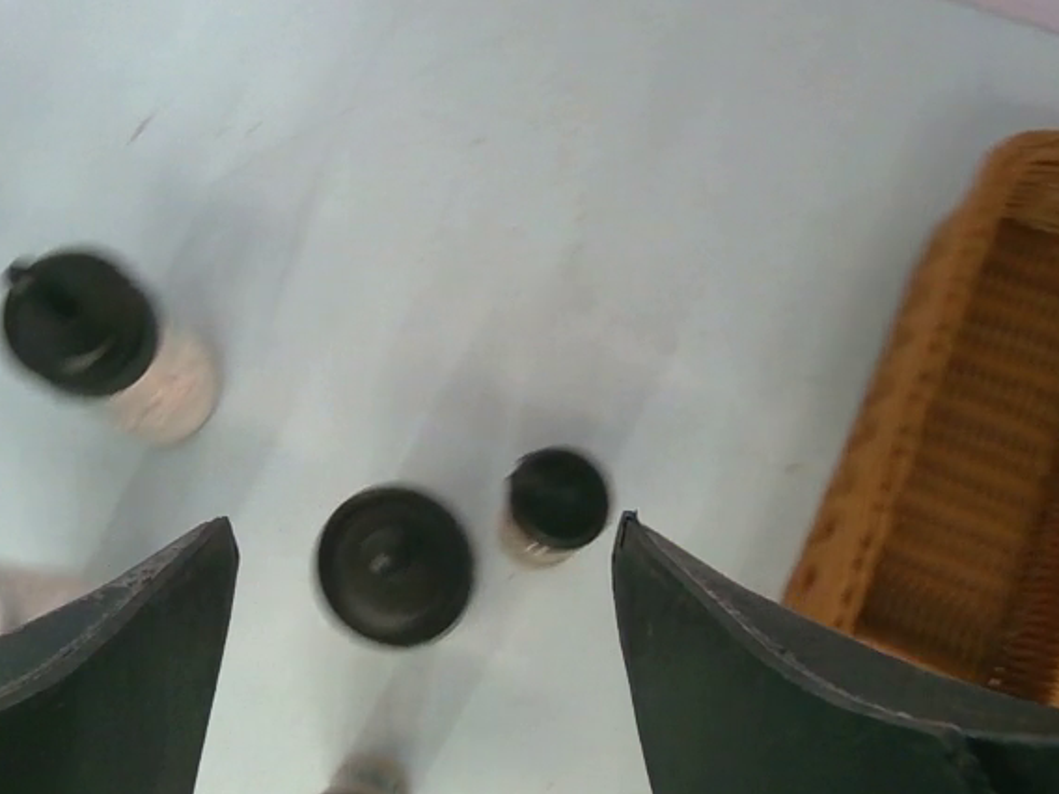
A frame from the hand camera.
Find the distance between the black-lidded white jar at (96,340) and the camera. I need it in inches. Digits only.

12.8

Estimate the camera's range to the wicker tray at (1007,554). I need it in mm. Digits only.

391

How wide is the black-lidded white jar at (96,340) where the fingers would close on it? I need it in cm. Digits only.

5.3

